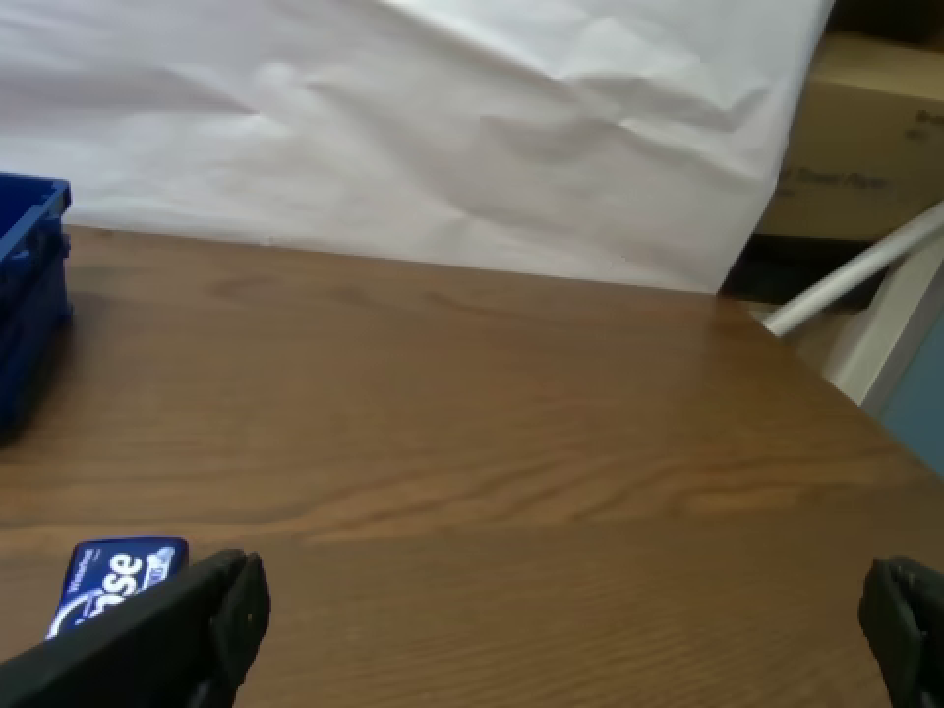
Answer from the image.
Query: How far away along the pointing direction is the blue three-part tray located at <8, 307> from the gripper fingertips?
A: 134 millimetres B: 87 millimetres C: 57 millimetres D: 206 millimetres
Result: D
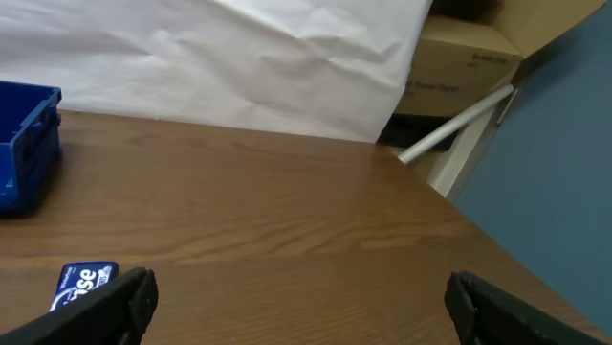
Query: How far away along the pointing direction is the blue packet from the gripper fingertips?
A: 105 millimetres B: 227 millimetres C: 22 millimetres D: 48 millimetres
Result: A
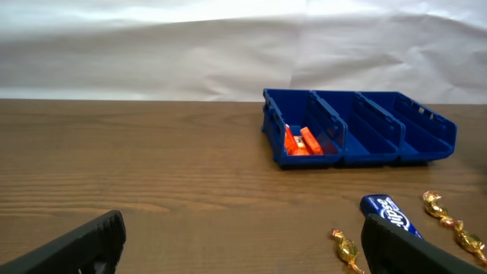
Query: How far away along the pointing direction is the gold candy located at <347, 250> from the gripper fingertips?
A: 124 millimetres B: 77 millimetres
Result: A
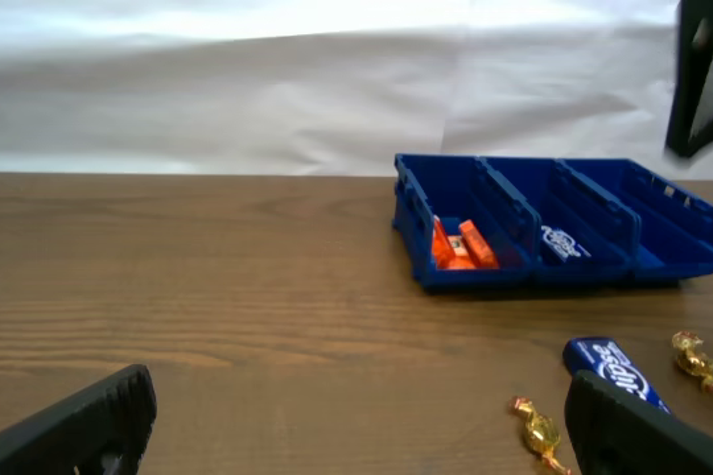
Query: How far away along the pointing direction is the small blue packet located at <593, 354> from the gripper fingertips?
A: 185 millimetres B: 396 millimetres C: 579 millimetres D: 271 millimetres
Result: A
